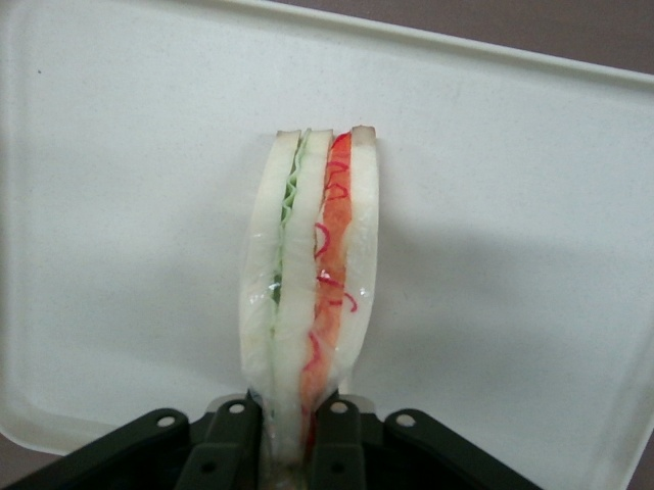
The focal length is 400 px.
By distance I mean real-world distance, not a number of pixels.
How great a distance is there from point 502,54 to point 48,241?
255 millimetres

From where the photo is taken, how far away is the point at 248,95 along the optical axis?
0.195m

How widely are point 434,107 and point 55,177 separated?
20.0cm

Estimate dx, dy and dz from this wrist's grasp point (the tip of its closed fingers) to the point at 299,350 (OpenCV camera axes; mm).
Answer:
(3, -22, -42)

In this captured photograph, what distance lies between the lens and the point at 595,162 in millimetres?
193

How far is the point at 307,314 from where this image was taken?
0.412ft

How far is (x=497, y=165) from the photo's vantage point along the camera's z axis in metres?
0.196

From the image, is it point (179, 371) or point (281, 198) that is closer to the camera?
point (281, 198)

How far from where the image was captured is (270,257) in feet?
0.446

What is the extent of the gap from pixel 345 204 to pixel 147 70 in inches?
5.13

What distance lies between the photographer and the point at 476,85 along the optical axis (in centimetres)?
18.8

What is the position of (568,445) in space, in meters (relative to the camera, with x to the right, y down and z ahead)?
(0.139, 0.114, 0.230)

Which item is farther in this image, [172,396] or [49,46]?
[172,396]

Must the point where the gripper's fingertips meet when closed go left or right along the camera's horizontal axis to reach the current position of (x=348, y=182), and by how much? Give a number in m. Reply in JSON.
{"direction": "right", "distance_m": 0.019}

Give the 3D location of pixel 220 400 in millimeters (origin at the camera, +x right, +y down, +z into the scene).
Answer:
(-64, 88, 232)

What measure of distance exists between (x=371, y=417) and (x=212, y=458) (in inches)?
2.02

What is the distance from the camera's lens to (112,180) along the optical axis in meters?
0.209

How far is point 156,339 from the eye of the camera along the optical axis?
0.753ft

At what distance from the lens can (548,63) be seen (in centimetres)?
18.4

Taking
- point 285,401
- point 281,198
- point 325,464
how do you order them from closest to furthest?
point 325,464 → point 285,401 → point 281,198

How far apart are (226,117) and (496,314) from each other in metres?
0.175

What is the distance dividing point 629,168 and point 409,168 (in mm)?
107

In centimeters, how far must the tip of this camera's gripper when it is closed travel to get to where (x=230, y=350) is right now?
7.9

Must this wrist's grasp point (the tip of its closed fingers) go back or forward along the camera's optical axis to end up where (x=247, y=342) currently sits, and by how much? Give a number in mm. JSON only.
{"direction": "back", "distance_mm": 38}

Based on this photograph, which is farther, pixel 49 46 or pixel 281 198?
pixel 49 46

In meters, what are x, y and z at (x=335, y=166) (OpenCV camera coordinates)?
(0.002, -0.033, 0.157)

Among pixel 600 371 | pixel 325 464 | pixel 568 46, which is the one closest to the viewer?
pixel 325 464
